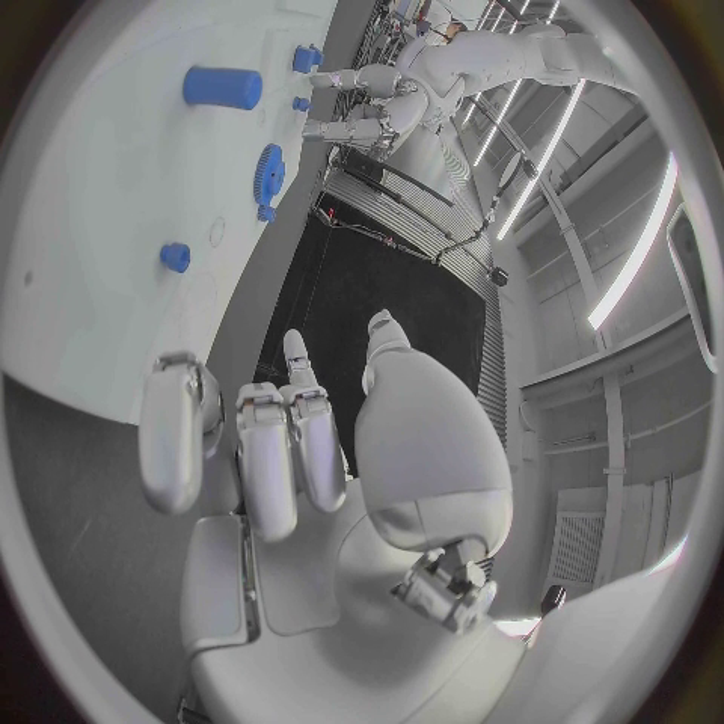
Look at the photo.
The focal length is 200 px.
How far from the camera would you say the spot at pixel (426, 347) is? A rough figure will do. 1.11 meters.
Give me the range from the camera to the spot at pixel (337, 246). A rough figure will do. 1.00 meters.
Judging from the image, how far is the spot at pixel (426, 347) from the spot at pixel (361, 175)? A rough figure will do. 0.79 meters.
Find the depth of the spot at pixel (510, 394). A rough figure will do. 1.58 meters.
